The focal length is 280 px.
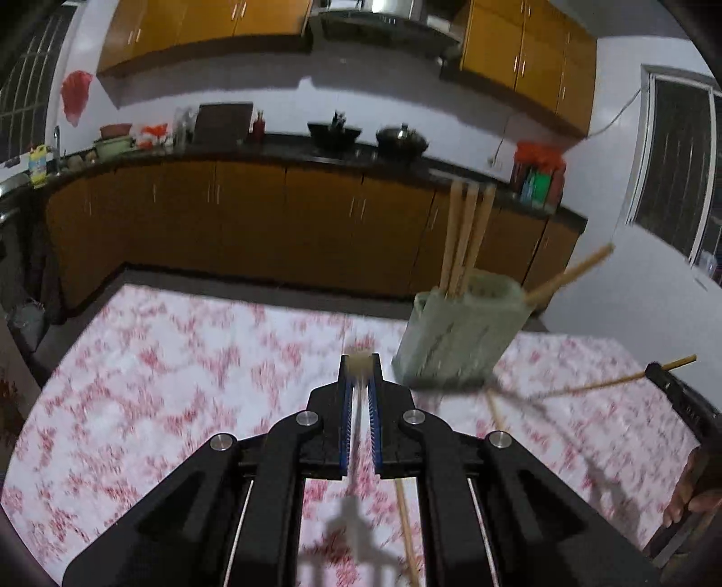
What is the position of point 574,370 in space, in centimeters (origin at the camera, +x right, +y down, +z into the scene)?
(42.9, 15.4, 41.9)

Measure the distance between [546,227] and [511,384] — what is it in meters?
1.56

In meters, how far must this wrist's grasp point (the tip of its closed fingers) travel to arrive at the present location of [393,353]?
0.27

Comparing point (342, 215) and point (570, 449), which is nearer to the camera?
point (570, 449)

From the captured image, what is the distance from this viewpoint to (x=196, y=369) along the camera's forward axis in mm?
287

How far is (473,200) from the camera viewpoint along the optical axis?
0.17 metres

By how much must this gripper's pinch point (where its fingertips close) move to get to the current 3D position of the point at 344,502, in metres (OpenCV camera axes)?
(-0.014, 0.154, 0.069)

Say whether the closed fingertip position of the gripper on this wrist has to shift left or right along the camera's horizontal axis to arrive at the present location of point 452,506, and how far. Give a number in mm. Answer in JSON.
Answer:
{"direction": "right", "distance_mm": 21}

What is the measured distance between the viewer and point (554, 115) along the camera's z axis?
127.6 centimetres

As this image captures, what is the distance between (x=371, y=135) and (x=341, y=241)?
832mm

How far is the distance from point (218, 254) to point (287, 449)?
161.5cm

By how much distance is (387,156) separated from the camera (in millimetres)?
1487

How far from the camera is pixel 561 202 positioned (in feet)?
5.56

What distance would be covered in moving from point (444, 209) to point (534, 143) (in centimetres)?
125.0

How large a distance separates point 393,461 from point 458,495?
22 millimetres

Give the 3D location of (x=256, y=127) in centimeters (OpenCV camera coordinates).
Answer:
(-68.1, -109.5, 151.7)

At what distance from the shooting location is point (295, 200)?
1326 millimetres

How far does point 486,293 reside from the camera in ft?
1.07

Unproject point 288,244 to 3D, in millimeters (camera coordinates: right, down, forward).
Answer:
(-386, -260, 1450)

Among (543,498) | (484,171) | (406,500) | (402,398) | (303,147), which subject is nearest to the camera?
(543,498)

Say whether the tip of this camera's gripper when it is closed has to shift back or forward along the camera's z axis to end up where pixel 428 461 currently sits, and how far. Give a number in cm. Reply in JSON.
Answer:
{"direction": "back", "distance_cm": 6.8}

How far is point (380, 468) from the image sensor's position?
2.65 inches

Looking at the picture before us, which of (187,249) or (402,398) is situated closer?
(402,398)

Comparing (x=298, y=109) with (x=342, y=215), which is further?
(x=298, y=109)

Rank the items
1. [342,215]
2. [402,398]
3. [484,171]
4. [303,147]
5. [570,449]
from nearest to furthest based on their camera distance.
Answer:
1. [402,398]
2. [570,449]
3. [342,215]
4. [303,147]
5. [484,171]

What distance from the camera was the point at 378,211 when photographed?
1.39 metres

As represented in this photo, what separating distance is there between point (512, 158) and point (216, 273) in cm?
226.2
